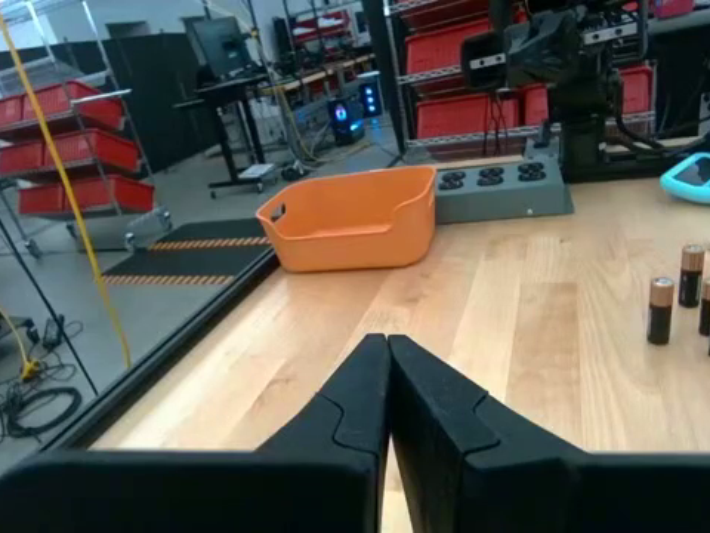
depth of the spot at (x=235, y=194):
4362 mm
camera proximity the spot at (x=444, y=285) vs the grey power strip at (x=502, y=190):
the spot at (x=444, y=285)
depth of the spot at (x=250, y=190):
4411 mm
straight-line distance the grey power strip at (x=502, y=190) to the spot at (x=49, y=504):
605 mm
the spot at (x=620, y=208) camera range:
566 mm
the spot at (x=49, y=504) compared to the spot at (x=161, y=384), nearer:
the spot at (x=49, y=504)
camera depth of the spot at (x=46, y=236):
4627 mm
